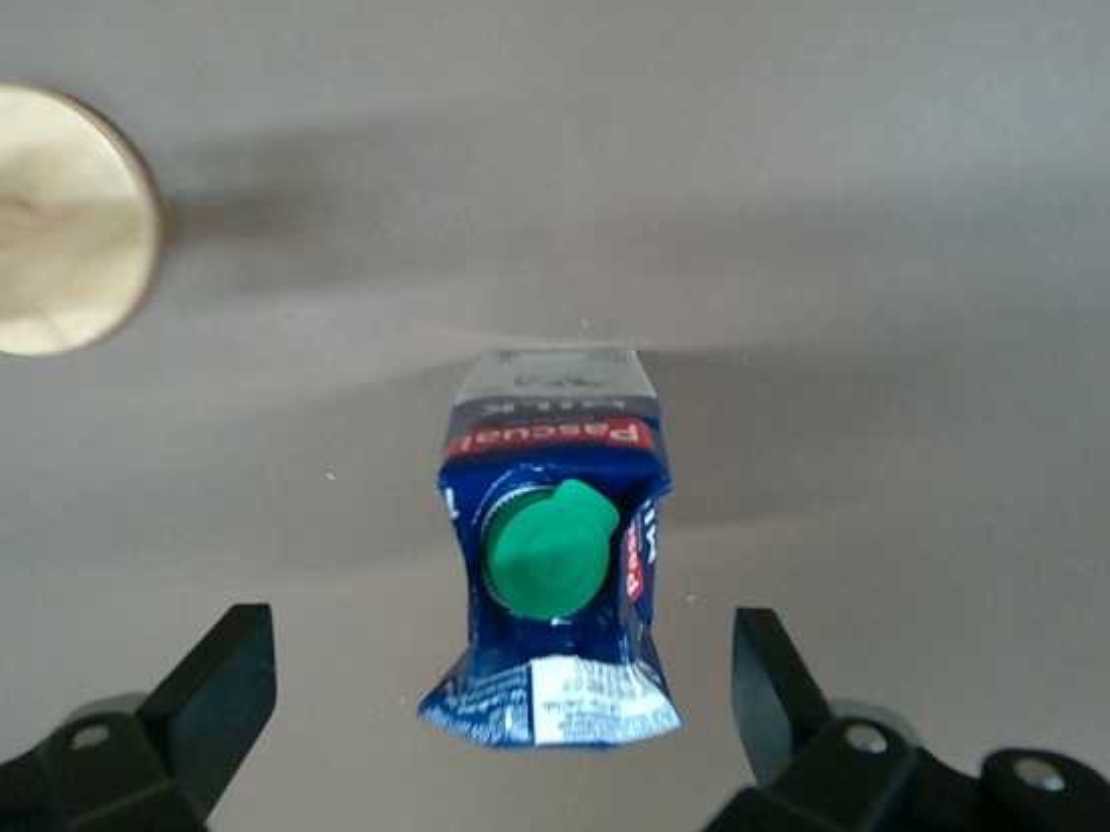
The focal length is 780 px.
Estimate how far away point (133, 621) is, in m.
0.396
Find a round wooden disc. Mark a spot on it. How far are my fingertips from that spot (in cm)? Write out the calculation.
Where the fingertips would meet: at (503, 654), depth ≈ 16.4 cm
Round wooden disc: at (47, 281), depth ≈ 35.8 cm
Ahead = object depth − fingertip depth = 35.8 − 16.4 = 19.4 cm
Right of the fingertips ≈ -22.3 cm
Down from the fingertips ≈ -9.8 cm
Straight-line distance = √(ahead² + right² + down²) = √(19.4² + (-22.3)² + (-9.8)²) = 31.1 cm
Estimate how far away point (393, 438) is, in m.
0.381
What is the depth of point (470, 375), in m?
0.359
